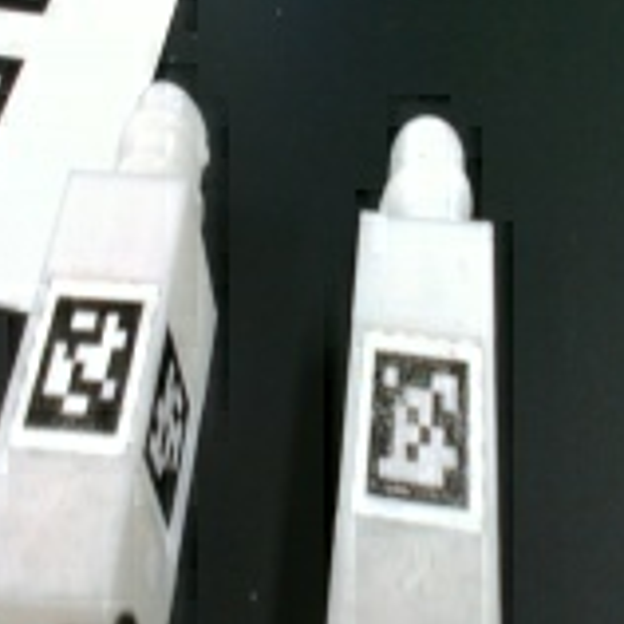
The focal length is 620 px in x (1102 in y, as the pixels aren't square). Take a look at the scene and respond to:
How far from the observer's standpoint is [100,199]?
0.505ft

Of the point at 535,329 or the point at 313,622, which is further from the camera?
the point at 535,329

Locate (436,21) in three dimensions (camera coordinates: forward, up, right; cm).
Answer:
(21.7, 5.7, 4.4)

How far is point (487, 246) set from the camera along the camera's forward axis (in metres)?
0.137

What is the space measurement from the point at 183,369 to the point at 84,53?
103 mm

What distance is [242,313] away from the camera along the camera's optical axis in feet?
0.580

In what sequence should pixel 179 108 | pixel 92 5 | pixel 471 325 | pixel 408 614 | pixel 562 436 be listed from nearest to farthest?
pixel 408 614, pixel 471 325, pixel 562 436, pixel 179 108, pixel 92 5

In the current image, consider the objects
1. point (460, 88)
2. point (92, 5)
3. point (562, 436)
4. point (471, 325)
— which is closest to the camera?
point (471, 325)

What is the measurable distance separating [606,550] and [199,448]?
10.0 cm

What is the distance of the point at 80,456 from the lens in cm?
12.8

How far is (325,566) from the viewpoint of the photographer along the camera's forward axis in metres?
0.146

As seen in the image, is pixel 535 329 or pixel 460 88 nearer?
pixel 535 329

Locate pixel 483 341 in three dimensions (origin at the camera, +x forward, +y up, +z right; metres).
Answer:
(0.128, -0.003, 0.036)

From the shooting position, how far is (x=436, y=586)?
0.360ft

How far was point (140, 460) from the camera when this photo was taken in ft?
0.426

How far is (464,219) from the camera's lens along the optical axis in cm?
15.4

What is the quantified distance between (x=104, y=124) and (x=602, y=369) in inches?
6.23

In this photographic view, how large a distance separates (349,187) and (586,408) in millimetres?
78

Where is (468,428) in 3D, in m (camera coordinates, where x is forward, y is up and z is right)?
(0.121, -0.013, 0.031)

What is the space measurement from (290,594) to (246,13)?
0.421 ft

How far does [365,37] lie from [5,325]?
0.123m

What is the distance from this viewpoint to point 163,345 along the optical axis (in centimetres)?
14.1

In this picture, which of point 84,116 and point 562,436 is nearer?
point 562,436
